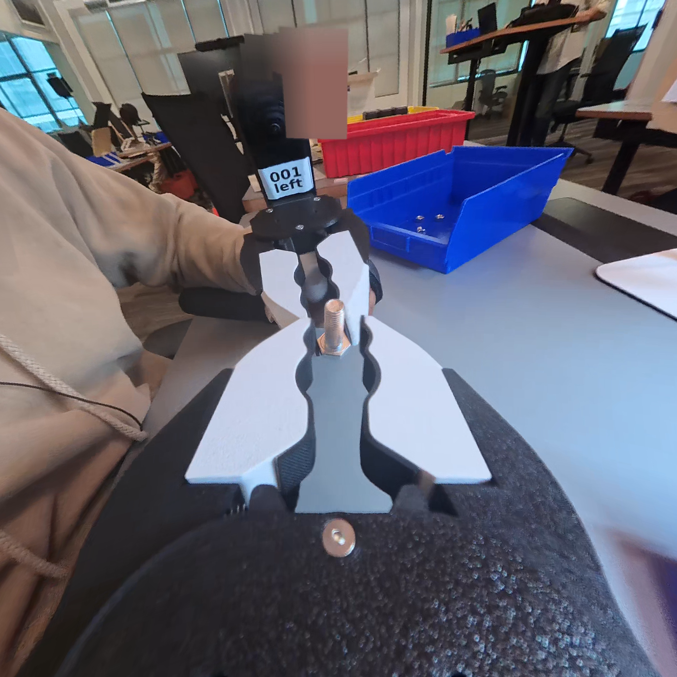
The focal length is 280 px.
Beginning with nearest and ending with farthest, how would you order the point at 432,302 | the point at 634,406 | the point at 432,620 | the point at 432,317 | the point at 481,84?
the point at 432,620 → the point at 634,406 → the point at 432,317 → the point at 432,302 → the point at 481,84

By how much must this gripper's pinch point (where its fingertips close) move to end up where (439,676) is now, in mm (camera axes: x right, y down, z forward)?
(13, 52, -108)

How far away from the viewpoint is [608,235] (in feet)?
1.407

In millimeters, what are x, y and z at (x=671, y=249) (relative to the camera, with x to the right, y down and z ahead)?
(435, -117, 371)

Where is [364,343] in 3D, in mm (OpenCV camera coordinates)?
(11, 2, 125)

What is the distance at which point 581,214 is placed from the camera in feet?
1.623

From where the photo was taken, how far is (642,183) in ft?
8.452

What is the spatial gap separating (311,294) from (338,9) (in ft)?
24.327

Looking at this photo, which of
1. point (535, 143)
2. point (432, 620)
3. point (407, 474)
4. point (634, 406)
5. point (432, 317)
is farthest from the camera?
point (535, 143)

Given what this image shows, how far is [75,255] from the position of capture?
265mm

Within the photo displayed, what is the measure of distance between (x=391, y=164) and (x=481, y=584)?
0.937 m

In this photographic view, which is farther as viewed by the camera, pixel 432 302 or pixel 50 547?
pixel 432 302

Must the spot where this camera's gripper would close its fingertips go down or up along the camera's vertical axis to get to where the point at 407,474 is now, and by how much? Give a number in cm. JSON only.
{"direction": "down", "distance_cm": 4.0}

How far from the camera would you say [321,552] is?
1.89 inches

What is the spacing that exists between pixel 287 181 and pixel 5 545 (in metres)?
0.286

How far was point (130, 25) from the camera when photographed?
4712mm

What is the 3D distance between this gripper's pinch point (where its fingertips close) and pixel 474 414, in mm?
81

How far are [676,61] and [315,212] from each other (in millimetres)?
402

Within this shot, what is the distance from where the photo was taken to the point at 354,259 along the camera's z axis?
186 millimetres

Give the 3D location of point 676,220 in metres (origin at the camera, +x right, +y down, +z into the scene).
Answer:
(0.519, -0.182, 0.436)

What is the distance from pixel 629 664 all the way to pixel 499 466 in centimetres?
3.0

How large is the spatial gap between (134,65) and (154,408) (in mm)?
7552

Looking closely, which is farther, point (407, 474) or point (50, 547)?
point (50, 547)

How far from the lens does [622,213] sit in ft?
1.571

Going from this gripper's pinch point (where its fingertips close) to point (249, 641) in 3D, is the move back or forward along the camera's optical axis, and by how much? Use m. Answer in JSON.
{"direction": "back", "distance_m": 0.105}

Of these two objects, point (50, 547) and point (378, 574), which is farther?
point (50, 547)

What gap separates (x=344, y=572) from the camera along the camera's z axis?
0.149 feet
